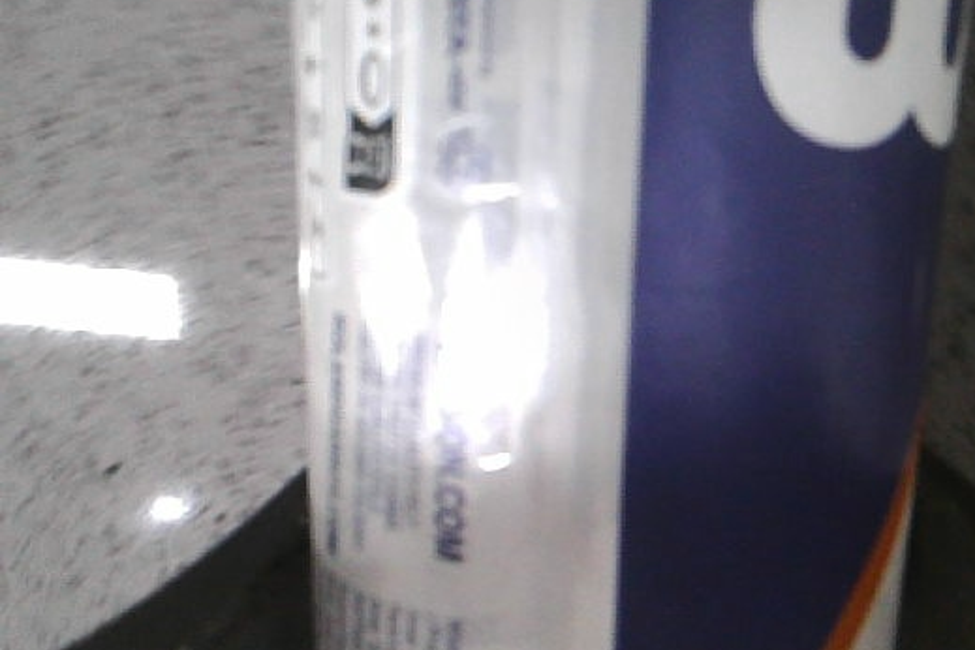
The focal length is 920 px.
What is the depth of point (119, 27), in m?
0.199
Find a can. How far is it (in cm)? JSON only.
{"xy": [620, 294], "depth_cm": 7.6}
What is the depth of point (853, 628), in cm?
9.2
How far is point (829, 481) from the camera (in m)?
0.086
